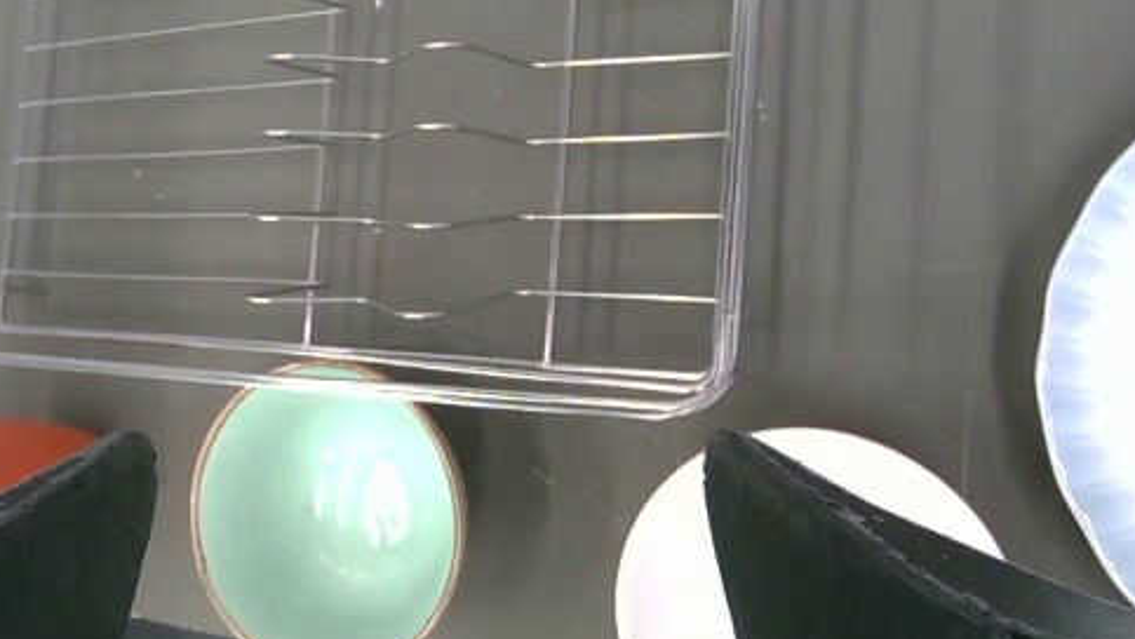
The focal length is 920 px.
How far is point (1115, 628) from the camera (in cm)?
7.3
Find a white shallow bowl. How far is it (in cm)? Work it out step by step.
Pixel: (1122, 344)
Edge pixels: (1119, 158), (1119, 588)
Size in pixels = 588 − 158 = 430 px
True size ≈ 12.4 cm
Distance from the camera = focal length × true size ÷ size in pixels = 920 × 12.4 ÷ 430 = 26.5 cm
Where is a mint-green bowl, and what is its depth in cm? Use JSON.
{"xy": [327, 508], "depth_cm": 38.9}
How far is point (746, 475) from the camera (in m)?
0.130
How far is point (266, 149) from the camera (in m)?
0.438
